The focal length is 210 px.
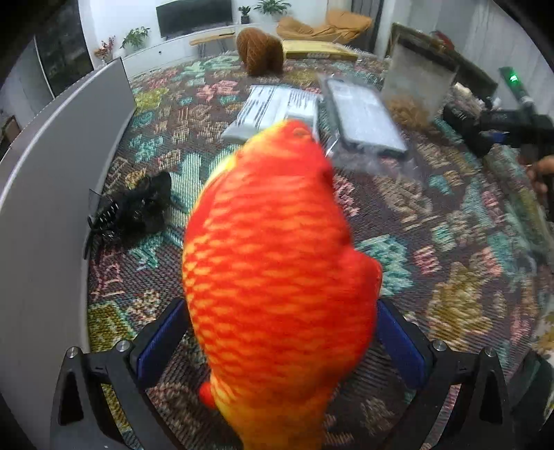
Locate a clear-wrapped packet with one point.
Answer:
(364,118)

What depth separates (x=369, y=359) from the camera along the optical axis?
0.10 m

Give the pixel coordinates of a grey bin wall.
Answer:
(52, 173)

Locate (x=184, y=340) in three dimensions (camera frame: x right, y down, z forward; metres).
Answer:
(-0.054, 0.057, 0.102)

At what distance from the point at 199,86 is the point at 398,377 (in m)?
0.40

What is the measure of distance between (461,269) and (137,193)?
0.24 metres

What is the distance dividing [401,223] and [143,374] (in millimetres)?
176

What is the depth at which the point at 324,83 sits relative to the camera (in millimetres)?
223

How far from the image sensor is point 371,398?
0.289 feet

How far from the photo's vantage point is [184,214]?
5.46 inches

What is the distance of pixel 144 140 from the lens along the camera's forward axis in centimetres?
18.1

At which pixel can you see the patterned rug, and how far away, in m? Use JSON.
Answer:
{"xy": [433, 215], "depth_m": 0.146}

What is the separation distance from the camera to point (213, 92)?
0.23 meters

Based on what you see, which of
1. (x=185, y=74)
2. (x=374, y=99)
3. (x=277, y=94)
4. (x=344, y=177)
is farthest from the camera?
(x=185, y=74)

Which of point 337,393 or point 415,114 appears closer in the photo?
point 337,393

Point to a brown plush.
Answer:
(260, 48)

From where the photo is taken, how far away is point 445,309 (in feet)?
0.36

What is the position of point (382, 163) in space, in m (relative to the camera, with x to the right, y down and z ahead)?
(0.092, -0.068, 0.169)

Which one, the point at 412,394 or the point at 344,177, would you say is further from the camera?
the point at 344,177

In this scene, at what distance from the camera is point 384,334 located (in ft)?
0.28

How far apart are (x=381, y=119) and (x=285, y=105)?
109 mm
